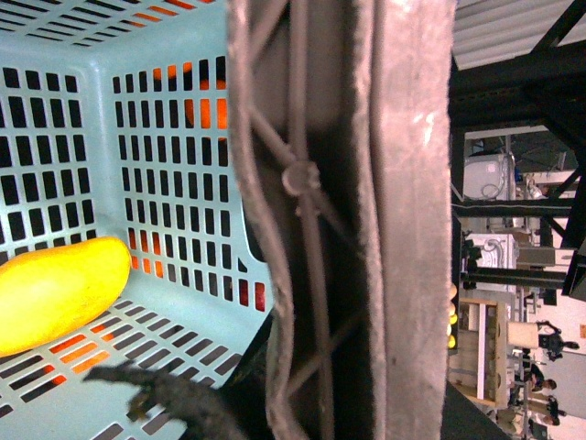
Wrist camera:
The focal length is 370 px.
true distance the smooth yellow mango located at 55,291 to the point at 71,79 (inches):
6.4
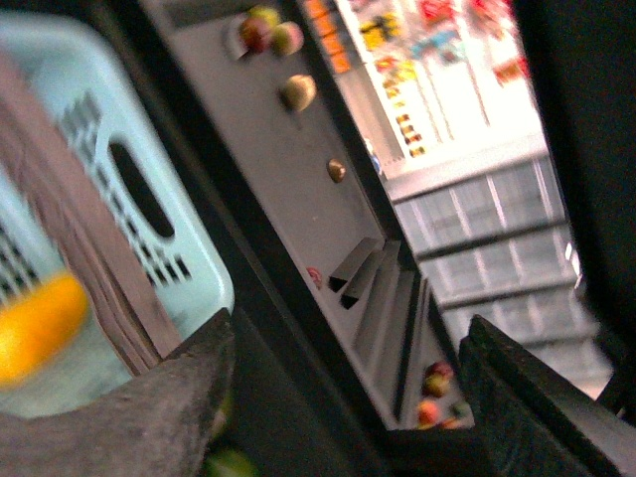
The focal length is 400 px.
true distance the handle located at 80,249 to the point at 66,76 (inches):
9.2
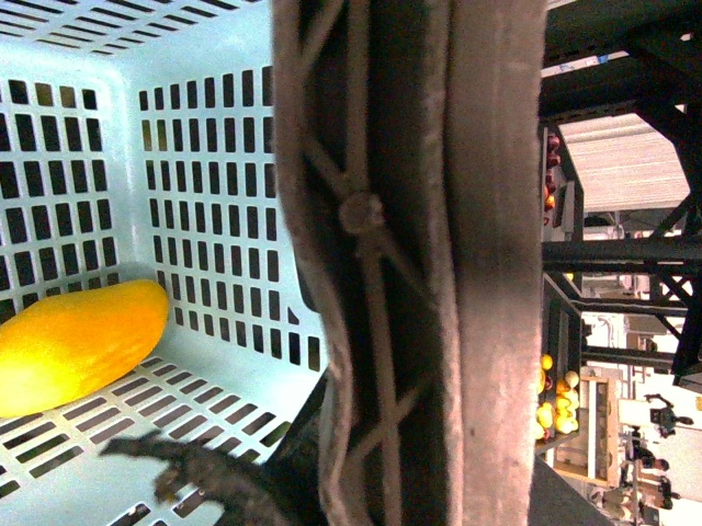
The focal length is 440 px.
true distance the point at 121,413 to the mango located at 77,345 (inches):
1.9
